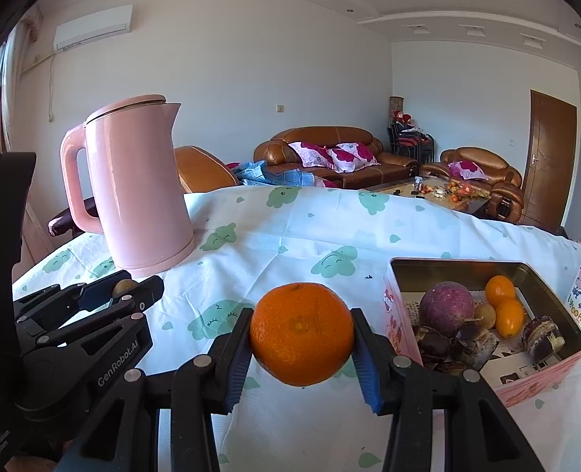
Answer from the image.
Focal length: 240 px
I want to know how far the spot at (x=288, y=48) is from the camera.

approximately 2.385 m

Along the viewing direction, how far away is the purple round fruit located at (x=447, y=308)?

approximately 0.157 m

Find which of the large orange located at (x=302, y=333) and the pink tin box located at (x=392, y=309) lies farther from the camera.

the pink tin box

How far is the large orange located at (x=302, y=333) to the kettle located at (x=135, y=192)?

approximately 0.275 m

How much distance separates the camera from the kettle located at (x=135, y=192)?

approximately 0.254 m

